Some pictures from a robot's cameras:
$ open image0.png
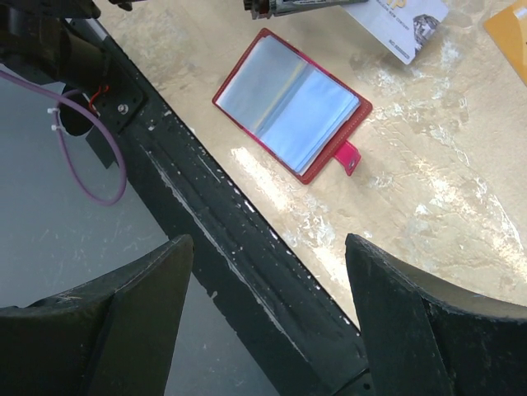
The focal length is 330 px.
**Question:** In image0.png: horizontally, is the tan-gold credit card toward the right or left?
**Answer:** Right

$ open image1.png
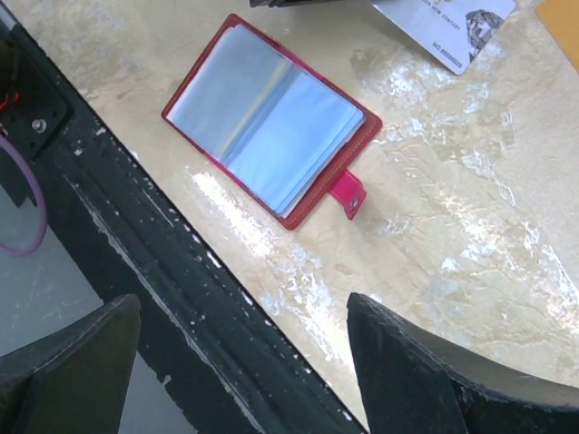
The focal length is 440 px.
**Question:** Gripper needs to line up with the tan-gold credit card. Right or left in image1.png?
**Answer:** Right

